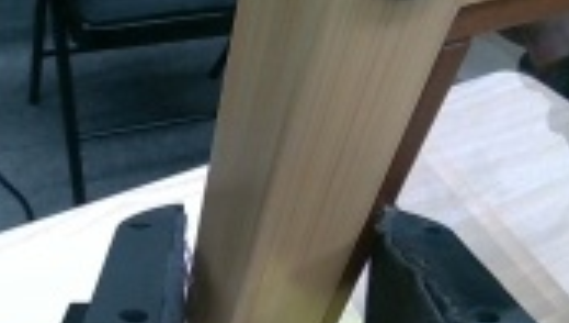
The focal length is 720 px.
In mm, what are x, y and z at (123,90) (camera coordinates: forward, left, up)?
(1635, 371, 160)

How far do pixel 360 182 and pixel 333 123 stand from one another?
1.3 centimetres

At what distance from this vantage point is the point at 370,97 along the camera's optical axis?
8.1 cm

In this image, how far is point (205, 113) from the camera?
1619mm

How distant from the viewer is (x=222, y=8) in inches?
44.87

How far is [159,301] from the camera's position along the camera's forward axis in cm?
8.0

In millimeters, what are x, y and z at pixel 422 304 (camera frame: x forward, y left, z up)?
(85, -16, -17)

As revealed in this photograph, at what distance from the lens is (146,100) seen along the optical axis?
1620 mm

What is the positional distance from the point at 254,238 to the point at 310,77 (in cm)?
2.3

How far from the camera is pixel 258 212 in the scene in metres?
0.086

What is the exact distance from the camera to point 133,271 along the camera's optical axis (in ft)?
0.284

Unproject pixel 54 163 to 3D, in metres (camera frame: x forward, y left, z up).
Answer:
(1.408, 0.464, -0.004)

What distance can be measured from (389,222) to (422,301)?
0.016 meters

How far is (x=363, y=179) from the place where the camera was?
90mm

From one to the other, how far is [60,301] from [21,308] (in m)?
0.021

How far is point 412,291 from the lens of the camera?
0.088 meters

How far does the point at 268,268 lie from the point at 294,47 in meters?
0.031
